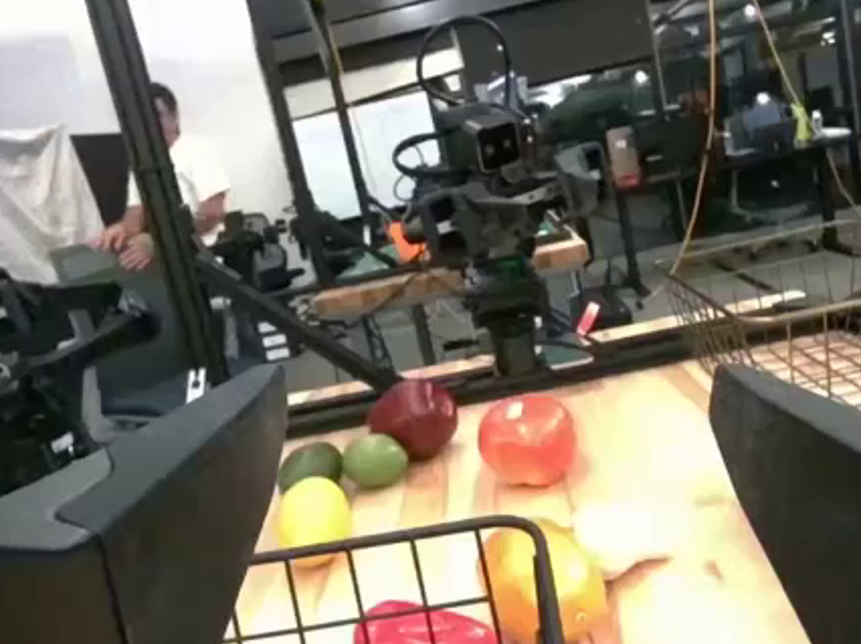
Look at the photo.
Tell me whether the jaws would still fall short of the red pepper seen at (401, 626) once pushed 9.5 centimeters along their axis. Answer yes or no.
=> Yes
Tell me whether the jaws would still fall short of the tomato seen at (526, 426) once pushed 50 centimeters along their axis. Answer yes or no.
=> No
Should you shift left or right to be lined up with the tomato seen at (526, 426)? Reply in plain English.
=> With the gripper as reference, the tomato seen at (526, 426) sits to the right.
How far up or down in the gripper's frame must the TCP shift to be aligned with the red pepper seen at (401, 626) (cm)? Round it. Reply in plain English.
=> The gripper's vertical error to the red pepper seen at (401, 626), expressed in its own frame, is 21 centimeters down.
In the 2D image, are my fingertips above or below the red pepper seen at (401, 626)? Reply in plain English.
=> The fingertips appear above the red pepper seen at (401, 626) in the 2D image.
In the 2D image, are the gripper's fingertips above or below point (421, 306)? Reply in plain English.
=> The gripper's fingertips appear below point (421, 306) in the 2D image.
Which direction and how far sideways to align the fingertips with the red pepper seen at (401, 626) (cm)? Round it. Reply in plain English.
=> The off-center distance of the red pepper seen at (401, 626) from the gripper centerline is 4 centimeters left.
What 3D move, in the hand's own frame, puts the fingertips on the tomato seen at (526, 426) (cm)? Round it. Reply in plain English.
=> In the end effector's own frame, reaching the tomato seen at (526, 426) takes a move of 5 centimeters right, 24 centimeters down and 36 centimeters forward.
